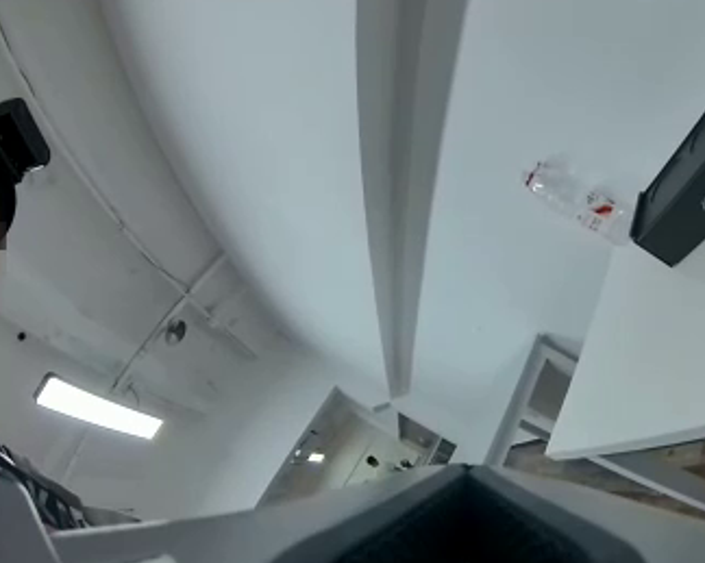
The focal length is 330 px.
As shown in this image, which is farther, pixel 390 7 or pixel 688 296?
pixel 390 7

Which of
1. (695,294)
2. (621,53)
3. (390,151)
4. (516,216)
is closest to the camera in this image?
(695,294)

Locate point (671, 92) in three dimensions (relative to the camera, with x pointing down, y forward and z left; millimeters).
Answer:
(-373, 368, -535)

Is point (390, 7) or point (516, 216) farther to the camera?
point (516, 216)

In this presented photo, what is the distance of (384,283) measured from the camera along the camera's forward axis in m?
1.478

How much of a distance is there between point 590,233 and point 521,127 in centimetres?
33.2

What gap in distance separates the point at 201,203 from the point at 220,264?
0.661 m

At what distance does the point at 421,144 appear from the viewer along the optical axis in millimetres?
897

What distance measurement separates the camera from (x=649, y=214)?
0.332 m

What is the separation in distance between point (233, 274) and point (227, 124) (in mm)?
1814

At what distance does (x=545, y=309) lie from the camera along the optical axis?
39.60 inches

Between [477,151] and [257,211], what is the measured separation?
1.154m

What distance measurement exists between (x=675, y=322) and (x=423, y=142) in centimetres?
78.6

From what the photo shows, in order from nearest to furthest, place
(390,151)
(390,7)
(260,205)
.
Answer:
(390,7) < (390,151) < (260,205)

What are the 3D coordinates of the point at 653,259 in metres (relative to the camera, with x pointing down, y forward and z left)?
(-0.048, 0.394, -0.488)

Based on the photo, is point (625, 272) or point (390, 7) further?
point (390, 7)

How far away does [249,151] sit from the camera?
50.37 inches

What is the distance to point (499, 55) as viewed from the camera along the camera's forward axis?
1.891 feet

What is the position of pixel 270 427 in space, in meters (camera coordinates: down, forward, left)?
(1.441, 3.287, 0.883)

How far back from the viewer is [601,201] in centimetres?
57.3

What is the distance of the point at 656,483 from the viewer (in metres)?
0.334

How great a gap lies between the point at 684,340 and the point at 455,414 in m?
2.698

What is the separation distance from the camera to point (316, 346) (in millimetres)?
3205
